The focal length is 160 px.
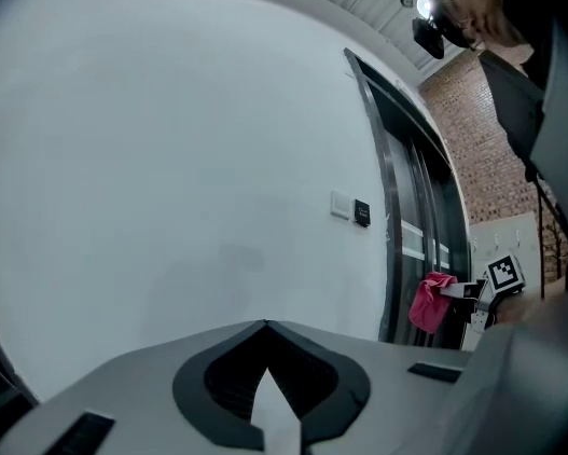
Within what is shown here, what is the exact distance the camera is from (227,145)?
37.5 centimetres

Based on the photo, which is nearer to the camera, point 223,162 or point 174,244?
point 174,244

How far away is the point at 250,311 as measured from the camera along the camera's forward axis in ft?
1.02

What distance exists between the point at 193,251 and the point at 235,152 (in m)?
0.26

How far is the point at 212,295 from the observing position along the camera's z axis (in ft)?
0.94

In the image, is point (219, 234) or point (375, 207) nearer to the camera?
point (219, 234)

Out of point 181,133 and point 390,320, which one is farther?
point 390,320

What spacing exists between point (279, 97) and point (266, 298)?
25.64 inches

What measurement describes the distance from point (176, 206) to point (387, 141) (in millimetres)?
1045

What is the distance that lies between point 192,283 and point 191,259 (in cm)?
4.7

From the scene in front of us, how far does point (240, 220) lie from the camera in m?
0.35

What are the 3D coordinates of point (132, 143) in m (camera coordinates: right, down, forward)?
(-0.349, -0.200, 0.264)

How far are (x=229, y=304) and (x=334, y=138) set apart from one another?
0.64 m

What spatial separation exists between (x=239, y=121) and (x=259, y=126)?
0.06 m

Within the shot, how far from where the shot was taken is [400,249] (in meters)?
0.61

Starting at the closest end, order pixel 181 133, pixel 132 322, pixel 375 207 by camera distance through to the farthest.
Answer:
1. pixel 132 322
2. pixel 181 133
3. pixel 375 207

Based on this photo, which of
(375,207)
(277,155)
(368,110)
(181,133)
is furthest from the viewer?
(368,110)

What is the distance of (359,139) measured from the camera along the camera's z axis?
654mm

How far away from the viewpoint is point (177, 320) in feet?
0.80

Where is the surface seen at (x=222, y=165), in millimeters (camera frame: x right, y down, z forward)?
(-144, -149, 357)

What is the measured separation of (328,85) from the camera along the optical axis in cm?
69.5

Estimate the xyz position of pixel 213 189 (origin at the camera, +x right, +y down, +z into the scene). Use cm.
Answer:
(-15.4, -8.6, 33.6)

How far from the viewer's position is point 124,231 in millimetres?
234
